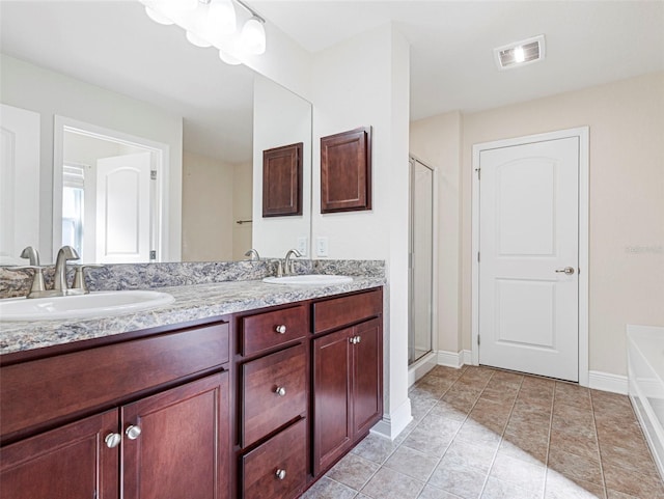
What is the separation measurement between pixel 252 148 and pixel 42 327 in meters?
1.41

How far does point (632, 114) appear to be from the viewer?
2473mm

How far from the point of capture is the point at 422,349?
291cm

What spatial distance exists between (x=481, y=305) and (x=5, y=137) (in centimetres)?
319

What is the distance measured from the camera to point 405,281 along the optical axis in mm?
2064

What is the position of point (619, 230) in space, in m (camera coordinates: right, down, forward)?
(2.09, -0.14, 2.49)

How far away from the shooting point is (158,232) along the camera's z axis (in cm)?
147

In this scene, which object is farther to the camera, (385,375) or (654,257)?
(654,257)

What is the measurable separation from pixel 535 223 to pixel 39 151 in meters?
3.12

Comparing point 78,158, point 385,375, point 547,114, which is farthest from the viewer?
point 547,114

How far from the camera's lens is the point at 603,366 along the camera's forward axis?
8.37 ft

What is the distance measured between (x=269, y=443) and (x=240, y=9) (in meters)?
2.00

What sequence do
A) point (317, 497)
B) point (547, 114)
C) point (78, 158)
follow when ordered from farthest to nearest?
point (547, 114) → point (317, 497) → point (78, 158)

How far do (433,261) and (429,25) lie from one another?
186cm

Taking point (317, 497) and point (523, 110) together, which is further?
point (523, 110)

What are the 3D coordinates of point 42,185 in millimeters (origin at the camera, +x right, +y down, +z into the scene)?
(-946, -210, 1121)

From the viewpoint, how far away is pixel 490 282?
302 centimetres

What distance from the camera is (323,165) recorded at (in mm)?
2150

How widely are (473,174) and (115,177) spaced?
110 inches

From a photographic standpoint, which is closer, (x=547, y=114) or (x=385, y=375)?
(x=385, y=375)

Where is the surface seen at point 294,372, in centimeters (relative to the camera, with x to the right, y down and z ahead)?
(-14, 46, 128)

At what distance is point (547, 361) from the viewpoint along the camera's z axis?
2.76 metres

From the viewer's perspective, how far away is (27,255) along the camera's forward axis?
109 centimetres
